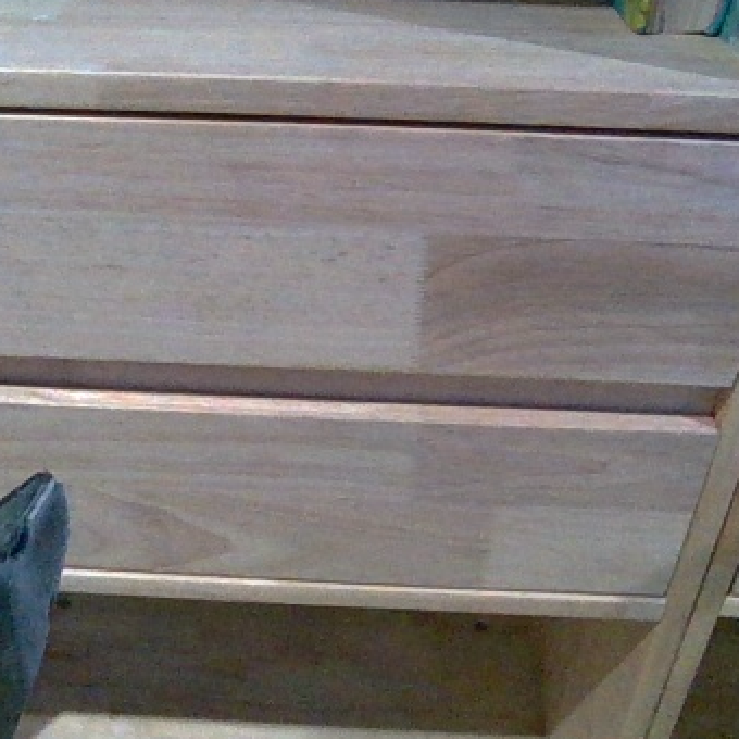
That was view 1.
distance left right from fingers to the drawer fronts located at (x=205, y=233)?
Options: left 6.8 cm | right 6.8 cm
left 6.8 cm
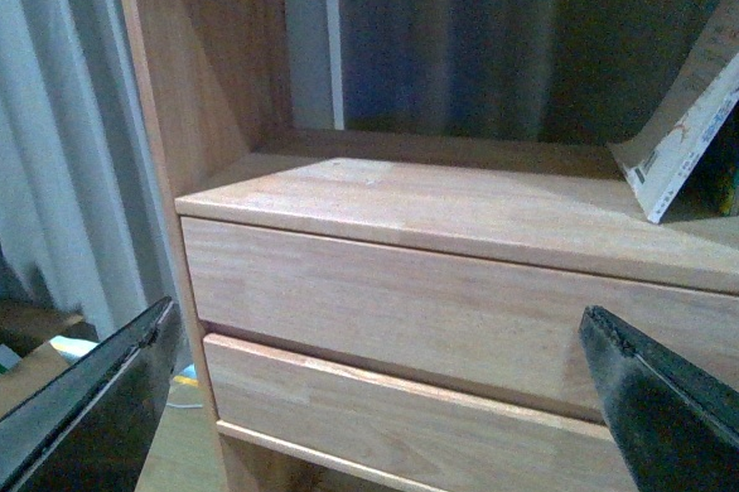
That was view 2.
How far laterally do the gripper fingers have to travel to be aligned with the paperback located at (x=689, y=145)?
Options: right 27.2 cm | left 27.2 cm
right 27.2 cm
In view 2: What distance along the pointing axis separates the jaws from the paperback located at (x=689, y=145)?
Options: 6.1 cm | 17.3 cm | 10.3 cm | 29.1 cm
29.1 cm
